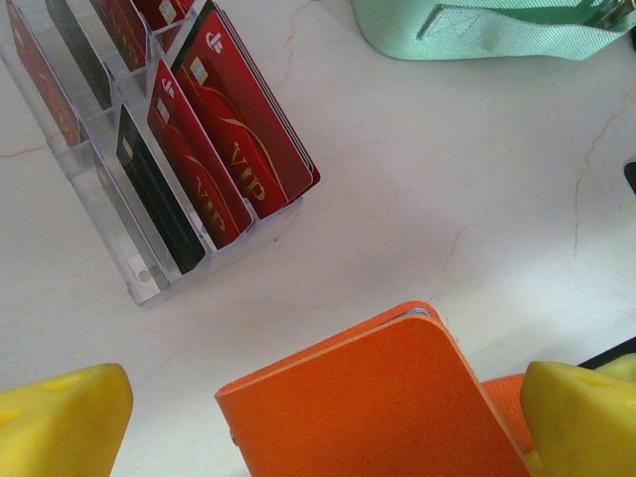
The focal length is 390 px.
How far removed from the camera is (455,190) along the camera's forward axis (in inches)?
11.68

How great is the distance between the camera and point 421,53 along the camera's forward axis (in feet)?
0.970

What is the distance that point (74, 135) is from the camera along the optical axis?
228mm

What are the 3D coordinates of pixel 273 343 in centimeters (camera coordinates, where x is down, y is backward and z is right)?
(6.9, -25.6, -2.9)

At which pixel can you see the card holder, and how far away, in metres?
(388,407), 0.094 metres

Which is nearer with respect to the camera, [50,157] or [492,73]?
[50,157]

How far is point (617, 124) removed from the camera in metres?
0.335

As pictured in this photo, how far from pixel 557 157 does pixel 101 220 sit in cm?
34.7

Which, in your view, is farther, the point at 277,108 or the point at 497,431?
the point at 277,108

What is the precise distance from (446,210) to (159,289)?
0.209 metres

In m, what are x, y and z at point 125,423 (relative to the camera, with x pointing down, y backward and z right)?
(0.045, -0.093, -0.047)

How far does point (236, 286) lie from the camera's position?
0.257 m

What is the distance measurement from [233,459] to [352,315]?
11.7cm

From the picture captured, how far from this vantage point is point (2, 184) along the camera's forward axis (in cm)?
24.0

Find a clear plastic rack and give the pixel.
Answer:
(130, 269)

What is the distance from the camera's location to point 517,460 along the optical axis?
0.092 metres

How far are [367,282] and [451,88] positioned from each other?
0.558 ft

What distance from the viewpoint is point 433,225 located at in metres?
0.289

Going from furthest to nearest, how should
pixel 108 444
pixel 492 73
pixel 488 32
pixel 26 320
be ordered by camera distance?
pixel 492 73 > pixel 488 32 > pixel 26 320 > pixel 108 444
